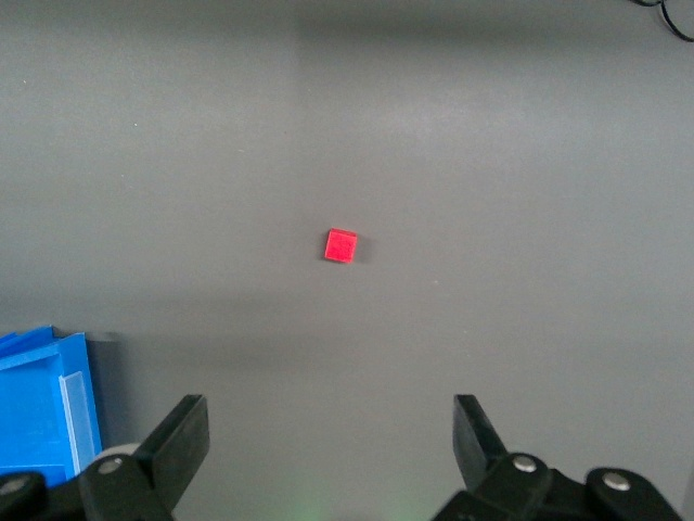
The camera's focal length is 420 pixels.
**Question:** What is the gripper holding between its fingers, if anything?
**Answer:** nothing

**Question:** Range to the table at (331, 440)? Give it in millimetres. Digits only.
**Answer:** 652

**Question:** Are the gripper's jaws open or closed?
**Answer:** wide open

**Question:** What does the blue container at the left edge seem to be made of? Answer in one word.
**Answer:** plastic

